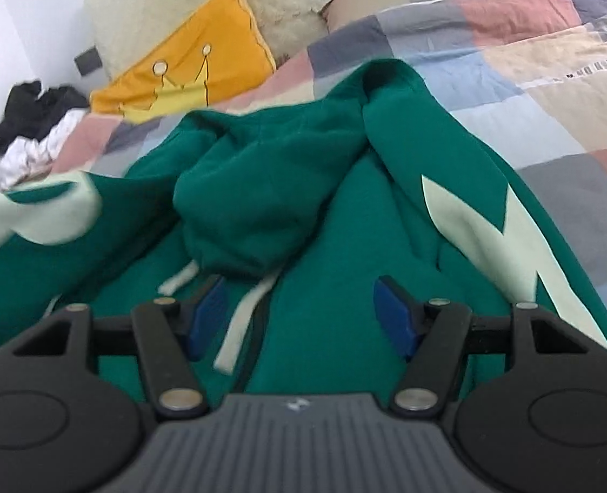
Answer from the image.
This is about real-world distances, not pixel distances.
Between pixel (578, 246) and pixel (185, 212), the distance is 33 cm.
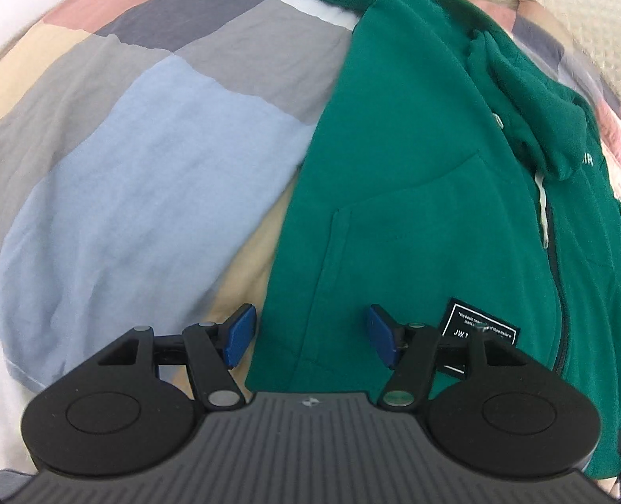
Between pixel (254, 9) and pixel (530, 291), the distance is 42 cm.
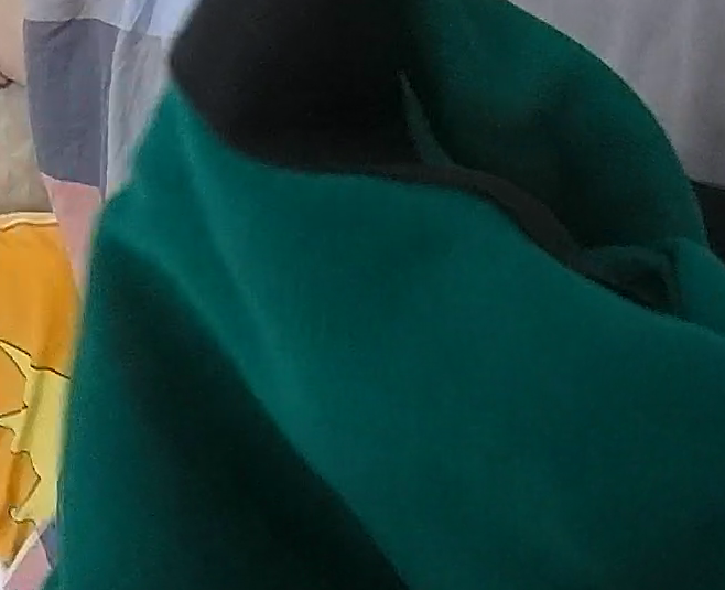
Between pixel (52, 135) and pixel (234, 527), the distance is 73 cm.
